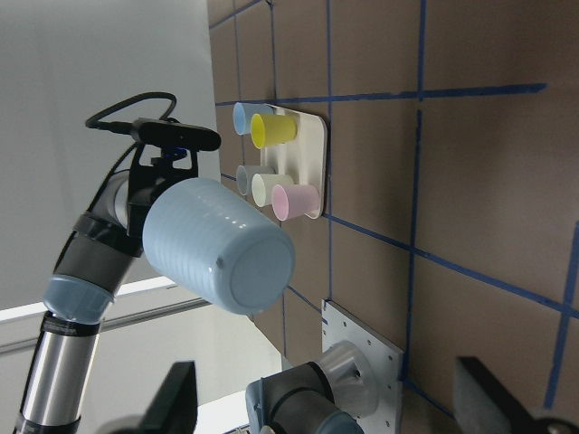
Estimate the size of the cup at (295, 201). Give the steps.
True size ≈ 10.2 cm
Opposite edges: (272, 203), (318, 201)
Size in the image = √((318 − 272)² + (203 − 201)²) = 46 px
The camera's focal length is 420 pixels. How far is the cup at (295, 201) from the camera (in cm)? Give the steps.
Distance from the camera = focal length × true size / size in the image = 420 × 10.2 / 46 = 93.1 cm
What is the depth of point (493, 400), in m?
0.116
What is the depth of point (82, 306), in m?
0.472
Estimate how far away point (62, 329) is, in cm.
48.4
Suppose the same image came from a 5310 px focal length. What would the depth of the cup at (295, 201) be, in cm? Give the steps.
Distance from the camera = focal length × true size / size in the image = 5310 × 10.2 / 46 = 1177.4 cm
